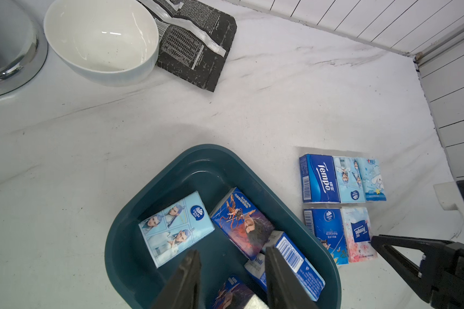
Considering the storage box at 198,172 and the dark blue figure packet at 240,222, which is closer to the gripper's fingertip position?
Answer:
The dark blue figure packet.
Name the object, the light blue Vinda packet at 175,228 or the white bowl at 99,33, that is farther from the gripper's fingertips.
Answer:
The white bowl.
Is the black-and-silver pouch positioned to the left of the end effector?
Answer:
Yep.
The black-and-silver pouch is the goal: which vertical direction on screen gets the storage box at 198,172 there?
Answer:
Up.
